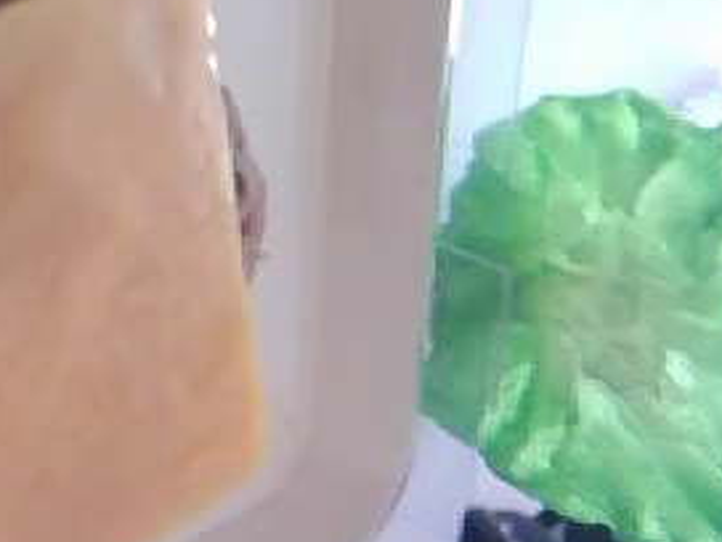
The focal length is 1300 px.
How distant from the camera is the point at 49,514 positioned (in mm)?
180

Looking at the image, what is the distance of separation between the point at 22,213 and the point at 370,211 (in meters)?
0.135

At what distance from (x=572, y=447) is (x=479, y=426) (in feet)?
0.079

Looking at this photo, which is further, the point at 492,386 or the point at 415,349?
the point at 492,386

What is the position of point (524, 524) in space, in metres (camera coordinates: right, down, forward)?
(0.014, 0.022, 0.116)

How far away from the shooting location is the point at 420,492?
358mm

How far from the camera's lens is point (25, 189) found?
160mm

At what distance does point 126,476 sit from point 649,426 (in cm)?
18.0

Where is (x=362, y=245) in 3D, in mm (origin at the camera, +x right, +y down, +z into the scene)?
(0, -6, 292)

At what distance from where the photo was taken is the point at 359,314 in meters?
0.299

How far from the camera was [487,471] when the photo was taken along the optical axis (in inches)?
15.73

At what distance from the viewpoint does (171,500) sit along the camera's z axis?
19.9 cm

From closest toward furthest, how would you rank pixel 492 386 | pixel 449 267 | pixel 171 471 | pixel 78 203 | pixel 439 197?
pixel 78 203
pixel 171 471
pixel 439 197
pixel 449 267
pixel 492 386

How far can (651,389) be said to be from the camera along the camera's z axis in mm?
330

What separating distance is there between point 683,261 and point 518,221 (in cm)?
4.0

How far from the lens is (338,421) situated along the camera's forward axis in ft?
1.024

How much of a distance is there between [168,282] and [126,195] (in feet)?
0.055

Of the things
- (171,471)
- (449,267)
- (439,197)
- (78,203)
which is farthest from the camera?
(449,267)

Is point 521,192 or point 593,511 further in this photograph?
point 593,511

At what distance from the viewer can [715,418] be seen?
0.324m

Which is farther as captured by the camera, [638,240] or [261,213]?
[638,240]

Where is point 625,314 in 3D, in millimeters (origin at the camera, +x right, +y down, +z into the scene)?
(63, 11, 326)

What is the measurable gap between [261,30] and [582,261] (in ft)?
0.359
